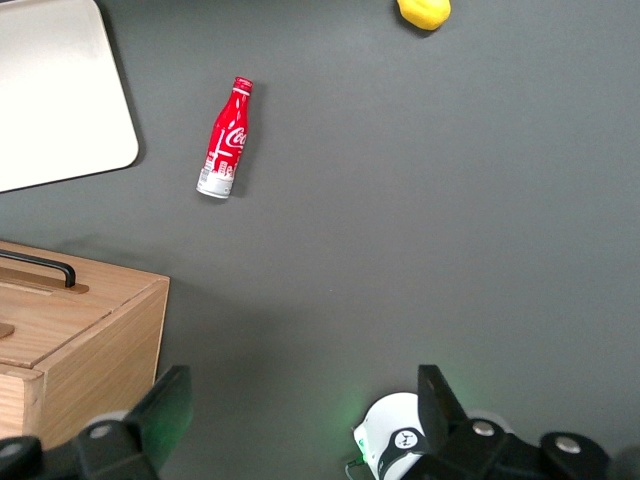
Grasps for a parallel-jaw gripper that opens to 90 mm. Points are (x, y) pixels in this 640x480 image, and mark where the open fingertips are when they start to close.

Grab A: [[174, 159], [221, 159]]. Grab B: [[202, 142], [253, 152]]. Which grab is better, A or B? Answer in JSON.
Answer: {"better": "B", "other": "finger_hits_object"}

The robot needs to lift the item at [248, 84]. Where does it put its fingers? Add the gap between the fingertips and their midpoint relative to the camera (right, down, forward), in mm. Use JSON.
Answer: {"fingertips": [[208, 131], [251, 145]], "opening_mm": 71, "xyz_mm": [-152, -164, 618]}

